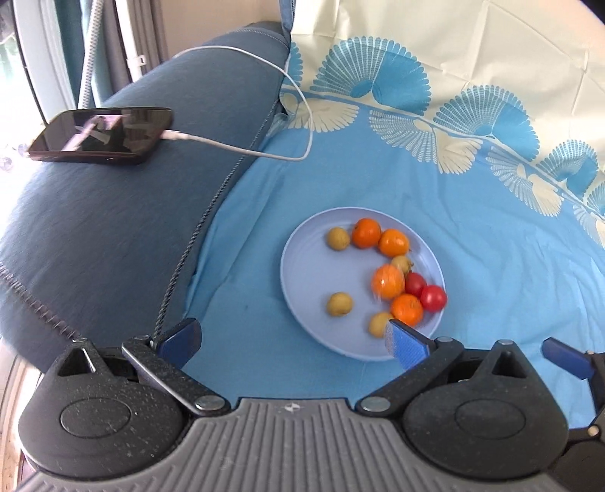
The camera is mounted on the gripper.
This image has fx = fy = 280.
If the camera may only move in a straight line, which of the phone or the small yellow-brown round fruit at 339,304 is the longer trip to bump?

the small yellow-brown round fruit

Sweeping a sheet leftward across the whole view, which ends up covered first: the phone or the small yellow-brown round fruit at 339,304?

the small yellow-brown round fruit

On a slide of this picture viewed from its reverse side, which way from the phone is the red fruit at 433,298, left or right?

left

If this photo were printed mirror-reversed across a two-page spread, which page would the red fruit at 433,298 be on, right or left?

left

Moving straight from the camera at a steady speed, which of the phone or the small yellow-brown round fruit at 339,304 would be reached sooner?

the phone

